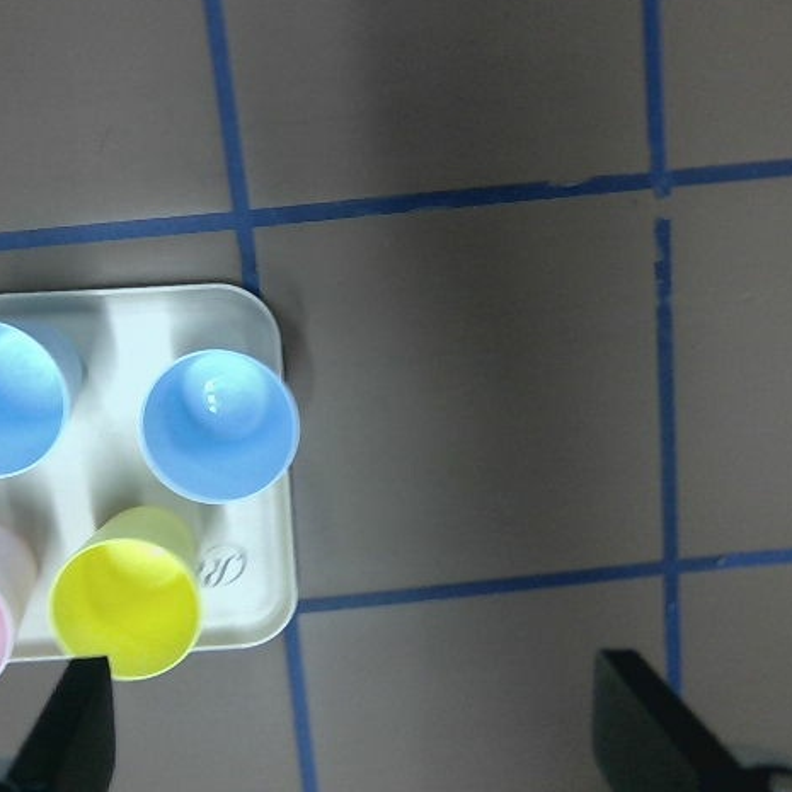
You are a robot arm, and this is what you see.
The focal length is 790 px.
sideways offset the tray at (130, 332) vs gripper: left 10.4 centimetres
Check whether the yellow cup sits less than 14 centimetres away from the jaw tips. no
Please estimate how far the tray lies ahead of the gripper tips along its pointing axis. 29.6 centimetres
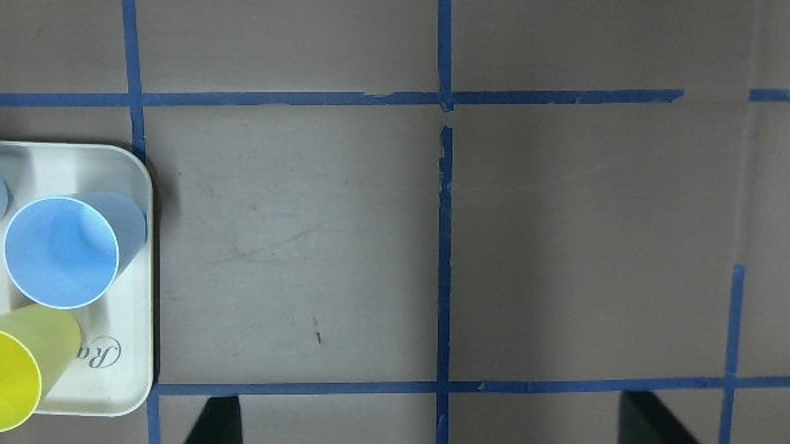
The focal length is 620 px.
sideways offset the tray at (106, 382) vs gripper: left 23.8 centimetres
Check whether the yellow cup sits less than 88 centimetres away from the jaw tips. yes
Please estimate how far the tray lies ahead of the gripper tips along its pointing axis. 33.0 centimetres
